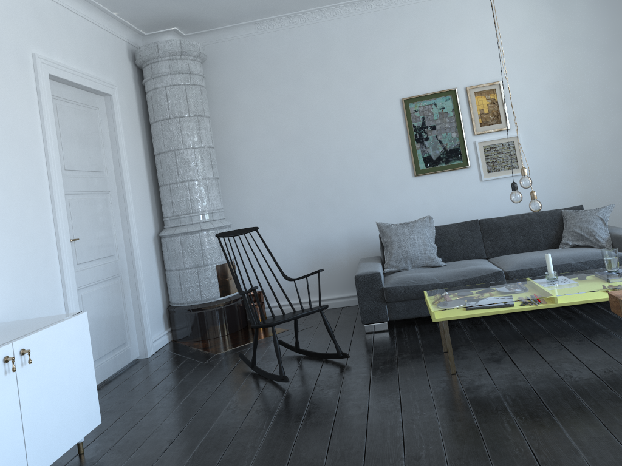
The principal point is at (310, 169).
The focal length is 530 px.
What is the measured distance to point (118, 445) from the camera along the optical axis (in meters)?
2.90

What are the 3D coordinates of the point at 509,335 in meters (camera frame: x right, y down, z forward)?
(1.38, 1.16, 3.73)

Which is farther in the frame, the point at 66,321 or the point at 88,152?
the point at 88,152

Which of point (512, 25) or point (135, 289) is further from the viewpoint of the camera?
point (512, 25)

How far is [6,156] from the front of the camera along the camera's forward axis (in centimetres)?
335

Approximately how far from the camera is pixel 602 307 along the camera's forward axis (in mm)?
4048

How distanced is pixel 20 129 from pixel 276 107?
106 inches

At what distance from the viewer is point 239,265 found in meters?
5.69

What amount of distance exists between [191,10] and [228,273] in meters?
2.56

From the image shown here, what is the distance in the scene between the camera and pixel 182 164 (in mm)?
5169

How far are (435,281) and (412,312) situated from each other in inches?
12.4

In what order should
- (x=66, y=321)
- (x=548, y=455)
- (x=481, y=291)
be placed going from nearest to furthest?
(x=548, y=455), (x=66, y=321), (x=481, y=291)

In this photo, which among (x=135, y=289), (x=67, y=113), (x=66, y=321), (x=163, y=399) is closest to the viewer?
(x=66, y=321)

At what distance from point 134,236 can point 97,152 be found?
82cm

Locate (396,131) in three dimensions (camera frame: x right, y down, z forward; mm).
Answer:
(886, -391, 5514)

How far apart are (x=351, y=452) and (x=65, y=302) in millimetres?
2292

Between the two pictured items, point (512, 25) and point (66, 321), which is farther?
point (512, 25)

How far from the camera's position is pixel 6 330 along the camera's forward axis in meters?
7.15

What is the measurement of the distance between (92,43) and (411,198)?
335 centimetres

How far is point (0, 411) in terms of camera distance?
2246mm

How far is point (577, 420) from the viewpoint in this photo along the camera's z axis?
93.7 inches

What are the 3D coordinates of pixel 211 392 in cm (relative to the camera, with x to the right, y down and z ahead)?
(-66, 147, 351)

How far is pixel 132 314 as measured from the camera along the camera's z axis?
15.4 ft
